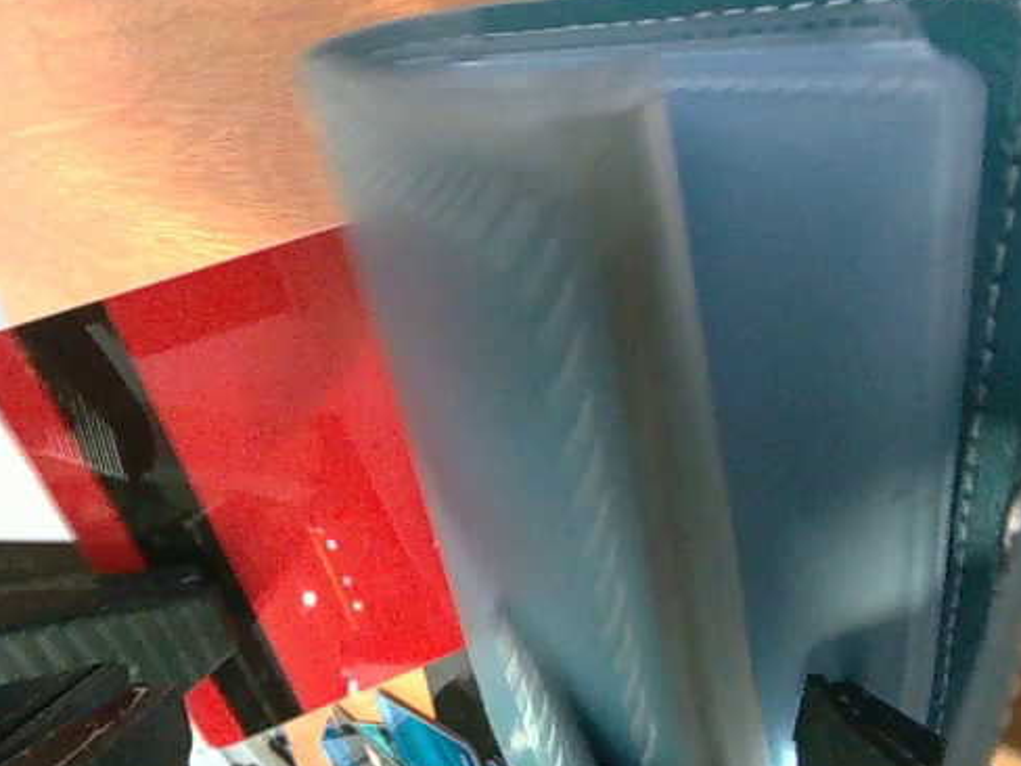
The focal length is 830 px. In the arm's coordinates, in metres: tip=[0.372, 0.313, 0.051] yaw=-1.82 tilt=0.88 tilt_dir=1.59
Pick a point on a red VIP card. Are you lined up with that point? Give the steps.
Red VIP card: pixel (203, 417)
Spot straight below the gripper: (694, 572)
Error right in the image: about -0.050 m
Error up in the image: about 0.020 m
Image right, in the arm's axes = (cos(yaw), sin(yaw)) = (cos(-1.82), sin(-1.82)) = (-0.247, -0.969)
Image up, in the arm's axes = (-sin(yaw), cos(yaw)) = (0.969, -0.247)
Move = error right * image right + error up * image up = -0.050 * (-0.247, -0.969) + 0.020 * (0.969, -0.247) = (0.032, 0.044) m
Target = tip + move = (0.372, 0.313) + (0.032, 0.044) = (0.404, 0.357) m
Distance to move = sqrt(0.032^2 + 0.044^2) = 0.054 m
Lined up (within 0.02 m)? 0.054 >= 0.02, so no
